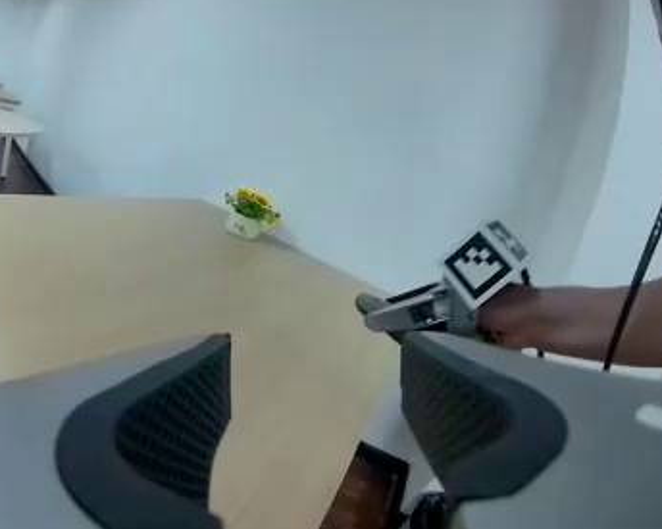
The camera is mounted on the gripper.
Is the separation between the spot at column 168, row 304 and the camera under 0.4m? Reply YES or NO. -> NO
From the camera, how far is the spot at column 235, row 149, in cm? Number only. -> 115.7
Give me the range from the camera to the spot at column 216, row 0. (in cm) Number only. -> 105.5
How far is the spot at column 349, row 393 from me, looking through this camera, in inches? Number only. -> 20.1
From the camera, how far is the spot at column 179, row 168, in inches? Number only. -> 50.9
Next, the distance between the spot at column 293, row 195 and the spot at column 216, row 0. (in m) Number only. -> 1.181
